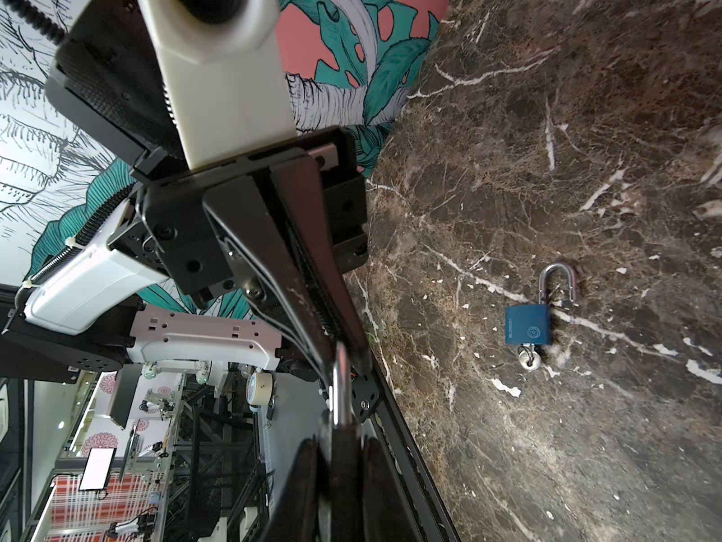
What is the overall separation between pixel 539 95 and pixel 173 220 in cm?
40.1

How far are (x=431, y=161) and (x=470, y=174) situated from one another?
94 millimetres

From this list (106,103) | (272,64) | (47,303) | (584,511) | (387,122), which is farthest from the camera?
(387,122)

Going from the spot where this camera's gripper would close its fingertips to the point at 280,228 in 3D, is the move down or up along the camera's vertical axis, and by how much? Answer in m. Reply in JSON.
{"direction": "up", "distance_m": 0.069}

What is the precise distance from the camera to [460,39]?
505mm

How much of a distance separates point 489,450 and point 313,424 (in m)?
0.390

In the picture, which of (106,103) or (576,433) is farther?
(576,433)

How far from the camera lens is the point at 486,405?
1.063ft

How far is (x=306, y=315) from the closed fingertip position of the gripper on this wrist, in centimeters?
4.1

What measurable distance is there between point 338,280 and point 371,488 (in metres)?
0.055

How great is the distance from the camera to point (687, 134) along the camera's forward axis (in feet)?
0.821

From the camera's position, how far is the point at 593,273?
0.276m

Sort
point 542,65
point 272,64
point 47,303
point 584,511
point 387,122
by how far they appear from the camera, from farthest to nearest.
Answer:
point 387,122, point 542,65, point 47,303, point 584,511, point 272,64

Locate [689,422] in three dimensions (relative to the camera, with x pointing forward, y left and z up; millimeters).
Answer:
(211, -209, -91)

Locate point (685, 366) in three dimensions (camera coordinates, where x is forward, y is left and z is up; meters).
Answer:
(0.219, -0.213, -0.060)

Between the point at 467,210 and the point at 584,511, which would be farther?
the point at 467,210

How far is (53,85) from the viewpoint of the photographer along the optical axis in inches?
5.65

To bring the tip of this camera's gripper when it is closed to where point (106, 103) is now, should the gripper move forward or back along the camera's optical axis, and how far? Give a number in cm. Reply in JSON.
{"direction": "forward", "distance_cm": 5.5}

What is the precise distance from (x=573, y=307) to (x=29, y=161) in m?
0.818

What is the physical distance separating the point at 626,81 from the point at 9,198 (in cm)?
89.4

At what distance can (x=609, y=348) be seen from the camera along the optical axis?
0.254 meters

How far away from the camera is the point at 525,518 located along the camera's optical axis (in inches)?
10.60

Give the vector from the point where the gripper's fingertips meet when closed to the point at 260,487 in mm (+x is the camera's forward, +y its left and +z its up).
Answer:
(660, 255, -474)

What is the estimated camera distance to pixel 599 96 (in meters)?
0.309

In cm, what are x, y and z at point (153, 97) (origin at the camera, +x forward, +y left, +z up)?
(15.5, 11.1, 8.6)

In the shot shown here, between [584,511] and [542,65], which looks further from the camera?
[542,65]

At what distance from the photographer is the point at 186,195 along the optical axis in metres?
0.114
